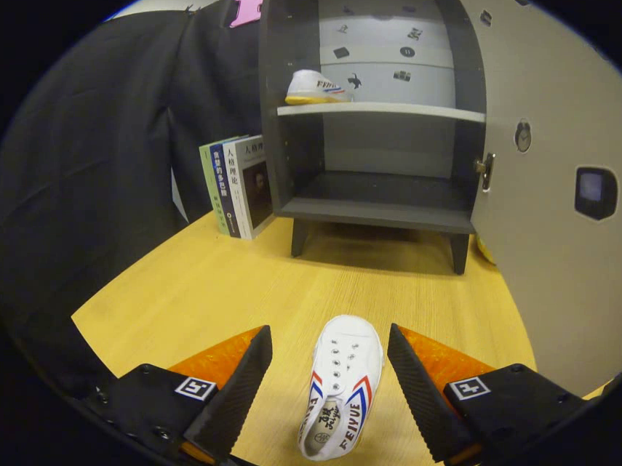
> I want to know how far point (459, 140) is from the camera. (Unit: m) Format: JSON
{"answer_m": 0.419}
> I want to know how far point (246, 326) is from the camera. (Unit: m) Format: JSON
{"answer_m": 0.319}
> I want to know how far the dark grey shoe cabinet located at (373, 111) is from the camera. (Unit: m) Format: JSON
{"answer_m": 0.285}
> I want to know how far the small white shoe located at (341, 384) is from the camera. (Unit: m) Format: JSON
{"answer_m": 0.190}
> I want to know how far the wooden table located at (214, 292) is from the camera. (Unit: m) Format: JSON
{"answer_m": 0.389}
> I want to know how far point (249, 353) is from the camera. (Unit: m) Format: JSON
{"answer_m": 0.104}
